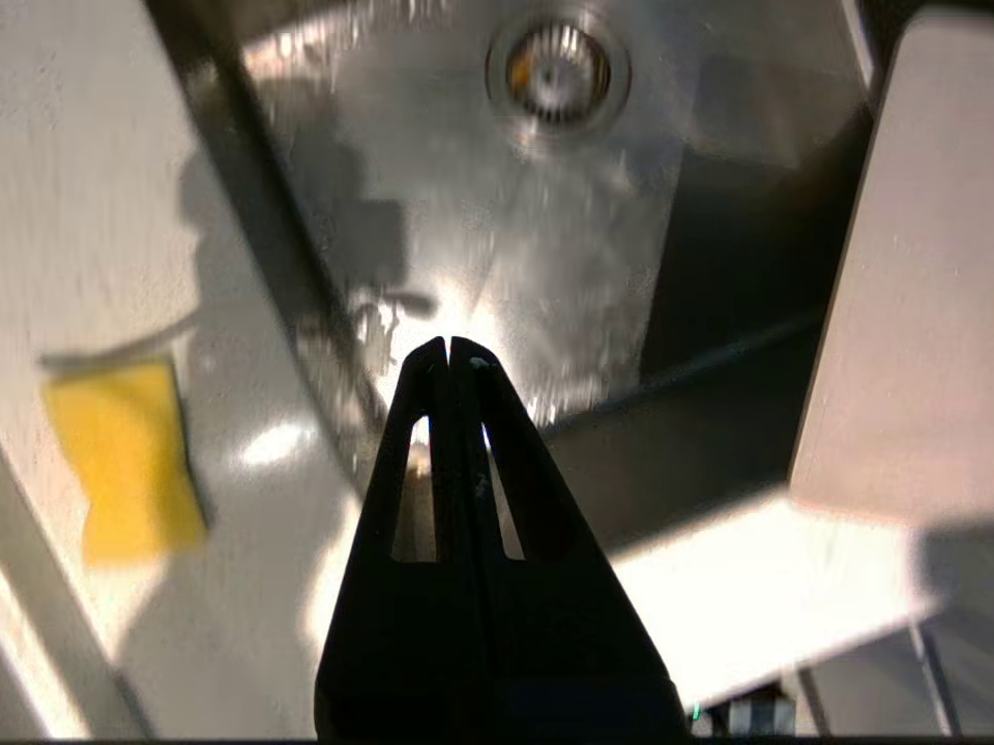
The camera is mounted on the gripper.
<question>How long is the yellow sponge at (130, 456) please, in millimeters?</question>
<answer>101 mm.</answer>
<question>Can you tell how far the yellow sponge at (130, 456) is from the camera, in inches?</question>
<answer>13.1 in.</answer>
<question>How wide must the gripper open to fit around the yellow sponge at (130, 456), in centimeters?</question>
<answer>5.7 cm.</answer>
